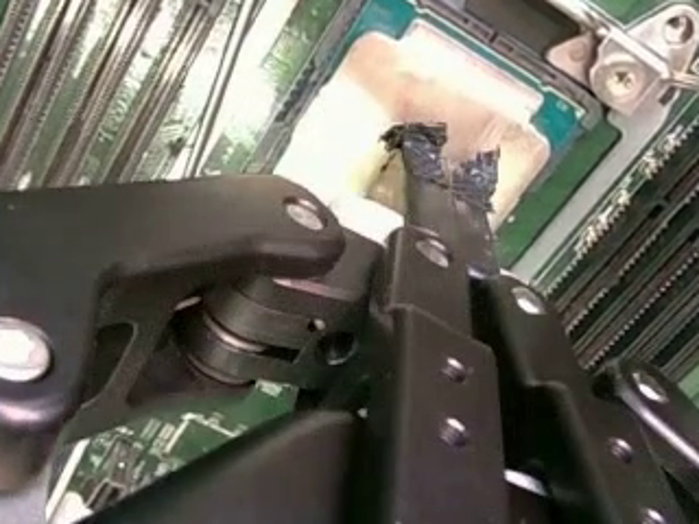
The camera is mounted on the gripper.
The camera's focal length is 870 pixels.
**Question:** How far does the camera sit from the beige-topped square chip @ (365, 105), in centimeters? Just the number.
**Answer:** 15.8

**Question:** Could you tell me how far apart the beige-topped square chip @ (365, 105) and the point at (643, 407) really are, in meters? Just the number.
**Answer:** 0.074

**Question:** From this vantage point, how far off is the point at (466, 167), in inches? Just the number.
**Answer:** 6.2

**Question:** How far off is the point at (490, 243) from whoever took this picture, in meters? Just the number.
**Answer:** 0.142

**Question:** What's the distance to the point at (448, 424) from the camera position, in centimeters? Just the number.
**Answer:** 8.3

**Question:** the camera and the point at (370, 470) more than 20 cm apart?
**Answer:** Nope.

